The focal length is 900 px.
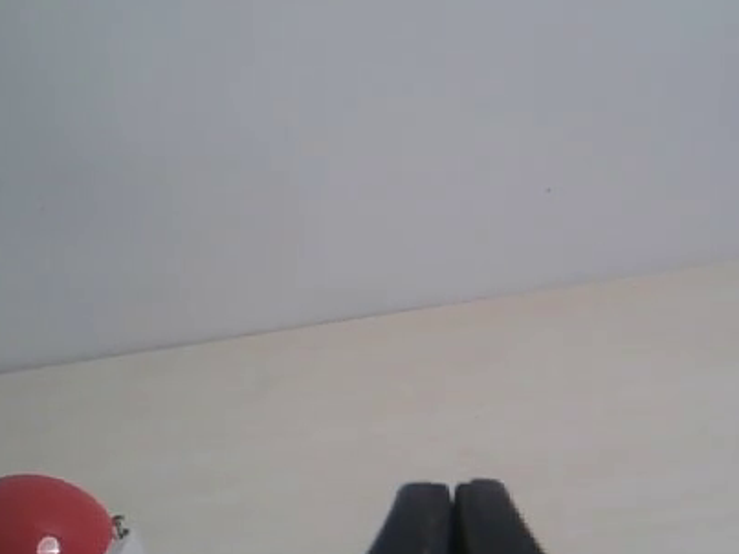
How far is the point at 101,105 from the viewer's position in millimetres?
656

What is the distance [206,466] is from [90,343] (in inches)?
8.89

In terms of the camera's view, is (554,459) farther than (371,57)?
No

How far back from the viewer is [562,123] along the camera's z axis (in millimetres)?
640

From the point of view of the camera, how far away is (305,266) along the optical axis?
0.698 meters

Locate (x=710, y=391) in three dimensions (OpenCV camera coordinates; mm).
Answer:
(202, 68, 521)

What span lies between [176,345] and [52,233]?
0.123 m

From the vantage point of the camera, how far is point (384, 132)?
2.133ft

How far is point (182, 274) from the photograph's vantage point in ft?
2.308

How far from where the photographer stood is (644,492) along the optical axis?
0.448 metres

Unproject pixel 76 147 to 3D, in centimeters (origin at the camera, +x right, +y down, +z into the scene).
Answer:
(-20.7, -9.1, 66.8)

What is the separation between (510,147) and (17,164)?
0.352m

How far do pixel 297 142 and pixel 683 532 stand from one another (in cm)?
38.2

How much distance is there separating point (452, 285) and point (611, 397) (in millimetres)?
194

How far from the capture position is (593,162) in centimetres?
65.1

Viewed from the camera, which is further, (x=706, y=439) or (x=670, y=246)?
(x=670, y=246)

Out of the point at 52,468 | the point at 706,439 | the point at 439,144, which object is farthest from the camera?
the point at 439,144

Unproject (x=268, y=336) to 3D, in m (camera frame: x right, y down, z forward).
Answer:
(-0.077, 0.046, 0.698)

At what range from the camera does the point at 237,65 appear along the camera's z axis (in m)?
0.640

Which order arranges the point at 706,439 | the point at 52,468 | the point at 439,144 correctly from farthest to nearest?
the point at 439,144, the point at 52,468, the point at 706,439

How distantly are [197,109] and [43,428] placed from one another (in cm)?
24.2

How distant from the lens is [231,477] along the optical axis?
52.8 centimetres
